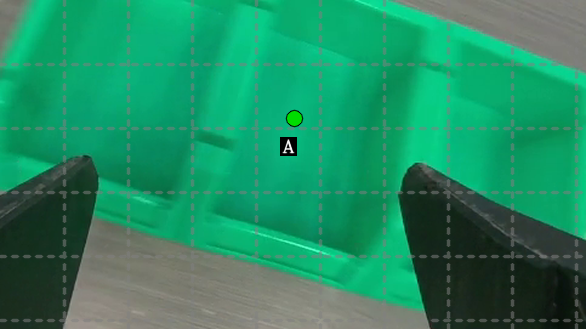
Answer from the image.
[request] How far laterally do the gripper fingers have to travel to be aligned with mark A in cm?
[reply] 3.2cm to the right
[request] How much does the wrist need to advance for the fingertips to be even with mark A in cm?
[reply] 16.0cm
